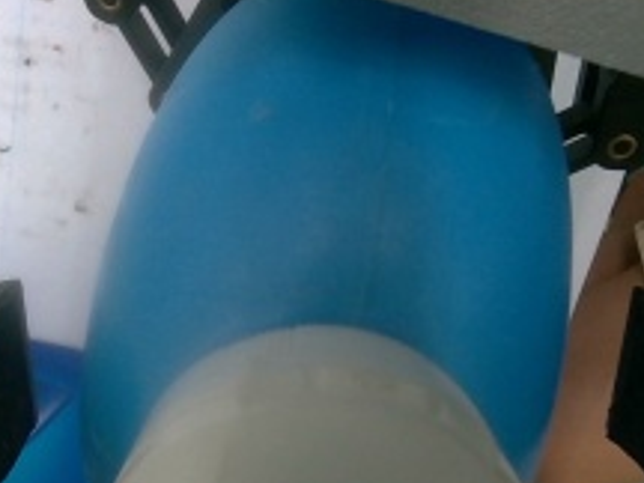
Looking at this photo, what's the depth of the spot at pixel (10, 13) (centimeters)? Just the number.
30.5
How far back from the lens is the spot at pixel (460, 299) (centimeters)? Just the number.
7.4
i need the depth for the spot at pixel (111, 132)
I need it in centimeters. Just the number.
32.0
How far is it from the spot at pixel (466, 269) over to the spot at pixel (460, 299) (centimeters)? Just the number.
0.4
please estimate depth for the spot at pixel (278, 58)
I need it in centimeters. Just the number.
7.9
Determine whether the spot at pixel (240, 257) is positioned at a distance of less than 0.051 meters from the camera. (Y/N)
N
